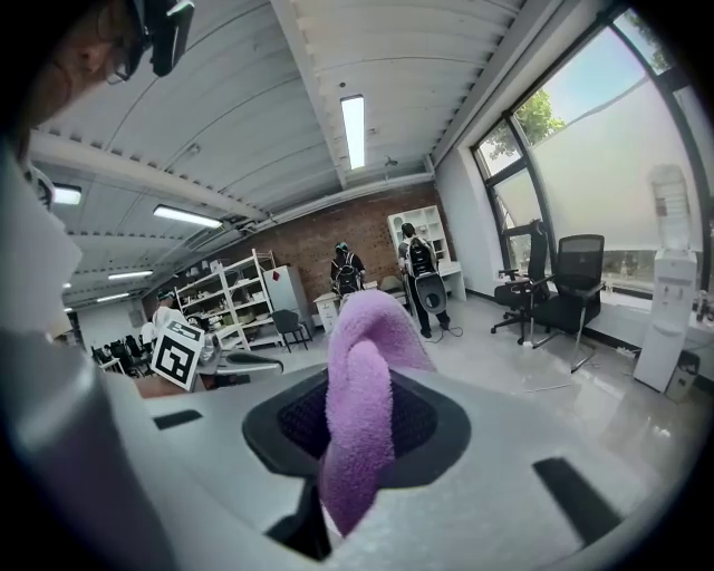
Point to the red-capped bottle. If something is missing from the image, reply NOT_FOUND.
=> NOT_FOUND
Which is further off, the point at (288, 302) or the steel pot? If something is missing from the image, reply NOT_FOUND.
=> NOT_FOUND
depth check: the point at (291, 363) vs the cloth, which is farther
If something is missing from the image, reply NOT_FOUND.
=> point at (291, 363)
